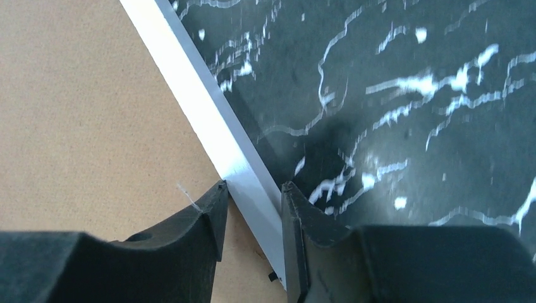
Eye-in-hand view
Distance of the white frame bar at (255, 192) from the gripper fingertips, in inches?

0.2 inches

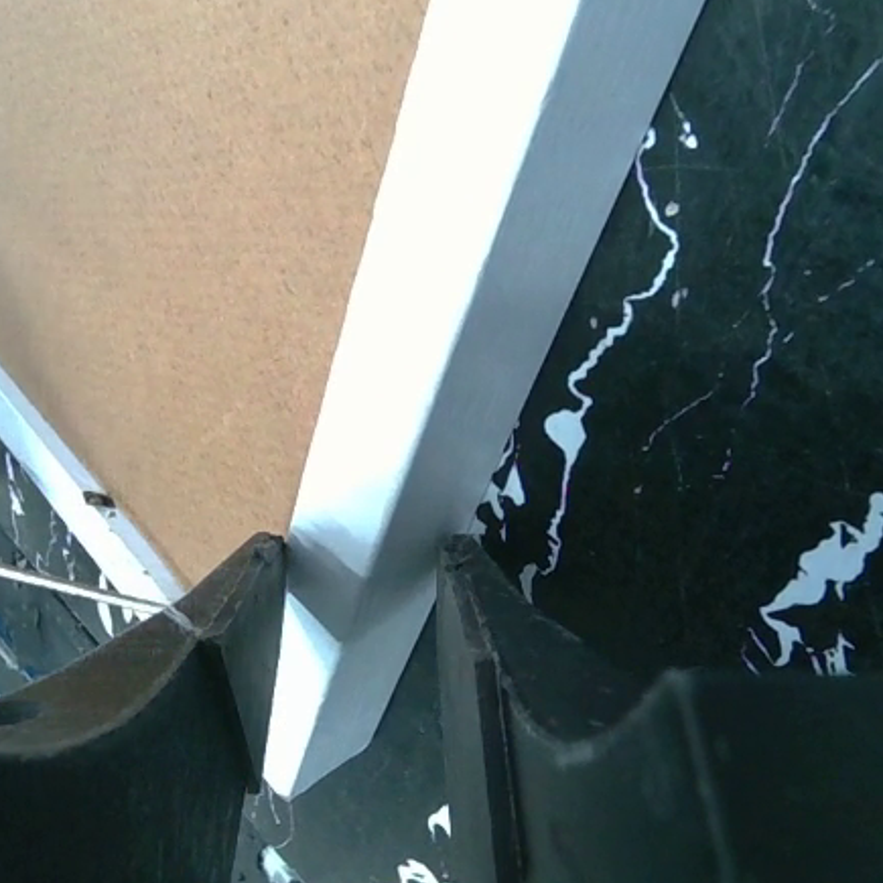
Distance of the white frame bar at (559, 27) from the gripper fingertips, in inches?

3.5 inches

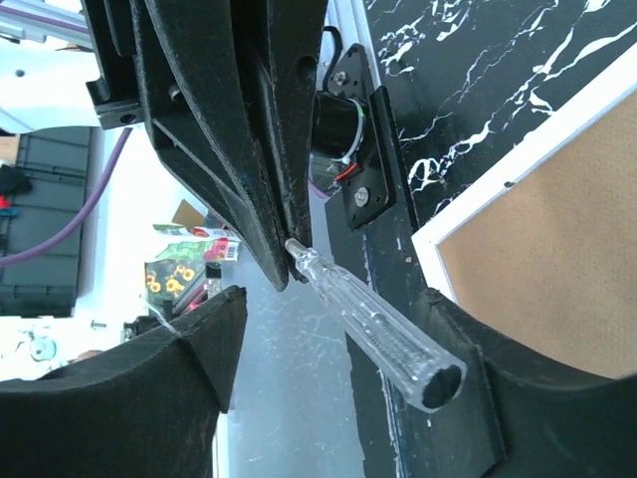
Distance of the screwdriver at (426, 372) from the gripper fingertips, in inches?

2.9 inches

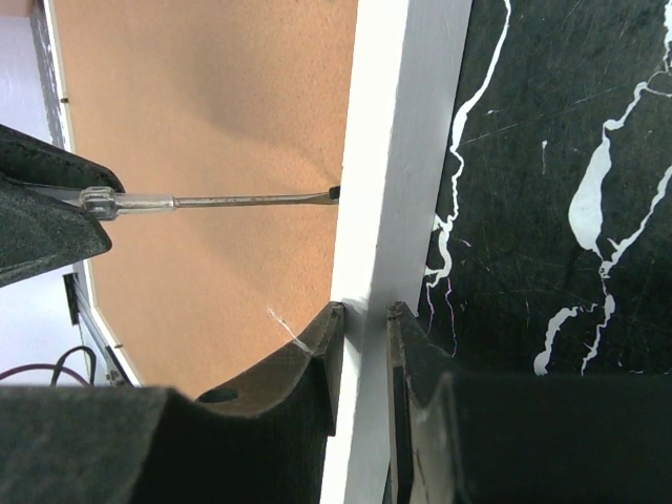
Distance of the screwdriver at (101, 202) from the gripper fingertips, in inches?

3.2 inches

